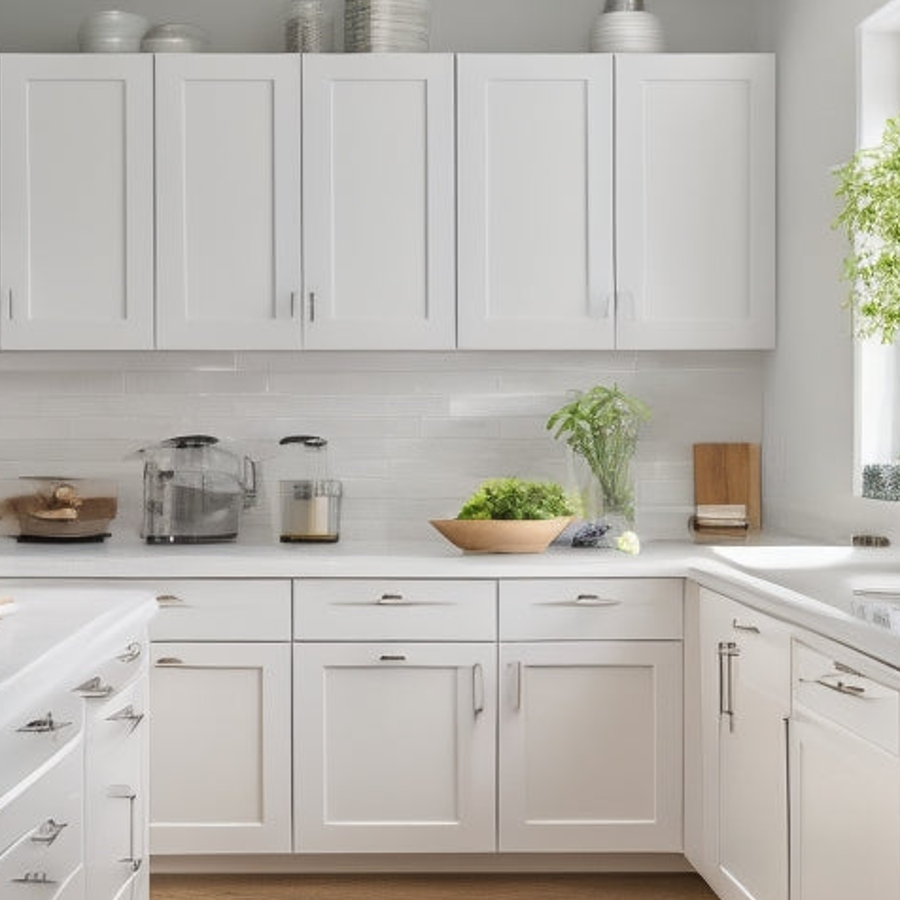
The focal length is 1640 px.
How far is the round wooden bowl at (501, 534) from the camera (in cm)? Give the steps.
Edge pixels: (431, 523), (570, 522)
Actual size ≈ 38.0 cm
Size in pixels = √((570 − 431)² + (523 − 522)²) = 139 px
Depth = focal length × actual size / size in pixels = 1640 × 38.0 / 139 = 448.3 cm
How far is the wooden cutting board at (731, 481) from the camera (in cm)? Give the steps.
Edge pixels: (726, 441), (726, 532)
Actual size ≈ 27.7 cm
Size in pixels = 532 − 441 = 91 px
Depth = focal length × actual size / size in pixels = 1640 × 27.7 / 91 = 499.2 cm
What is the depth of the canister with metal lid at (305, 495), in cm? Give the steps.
Edge pixels: (309, 434), (309, 544)
Actual size ≈ 32.2 cm
Size in pixels = 544 − 434 = 110 px
Depth = focal length × actual size / size in pixels = 1640 × 32.2 / 110 = 480.1 cm
